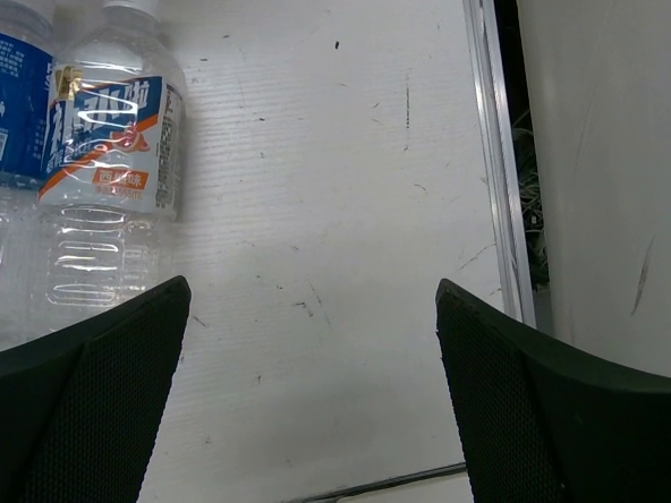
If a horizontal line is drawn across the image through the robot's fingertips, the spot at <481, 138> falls above it.
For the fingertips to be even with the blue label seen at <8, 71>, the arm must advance 122 millimetres.
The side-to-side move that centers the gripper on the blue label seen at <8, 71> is 157 millimetres to the left.
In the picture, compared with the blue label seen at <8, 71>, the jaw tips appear lower.
